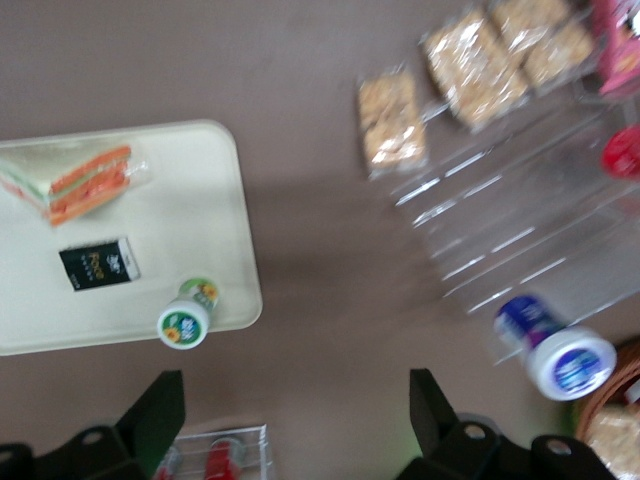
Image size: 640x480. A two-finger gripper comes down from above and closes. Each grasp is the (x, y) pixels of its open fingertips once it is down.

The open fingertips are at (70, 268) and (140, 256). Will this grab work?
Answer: Yes

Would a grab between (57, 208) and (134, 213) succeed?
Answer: No

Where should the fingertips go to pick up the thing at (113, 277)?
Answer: [[82, 230], [118, 290]]

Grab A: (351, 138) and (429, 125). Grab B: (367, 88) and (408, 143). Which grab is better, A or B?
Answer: A

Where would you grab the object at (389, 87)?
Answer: [[352, 126], [427, 119]]

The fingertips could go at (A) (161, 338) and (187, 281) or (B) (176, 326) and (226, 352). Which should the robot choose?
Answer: A

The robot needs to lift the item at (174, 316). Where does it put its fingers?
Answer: [[157, 302], [216, 330]]

